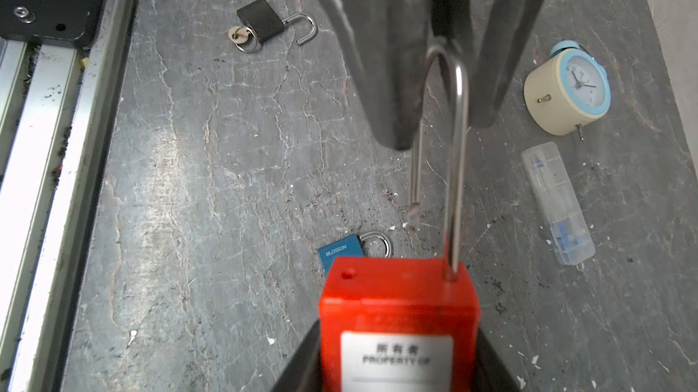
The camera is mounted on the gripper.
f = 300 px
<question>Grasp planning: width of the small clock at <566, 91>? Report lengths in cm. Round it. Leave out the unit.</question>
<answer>9</answer>
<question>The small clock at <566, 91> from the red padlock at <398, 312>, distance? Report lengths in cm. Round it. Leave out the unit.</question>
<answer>33</answer>
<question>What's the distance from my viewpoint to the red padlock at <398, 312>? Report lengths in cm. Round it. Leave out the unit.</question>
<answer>7</answer>
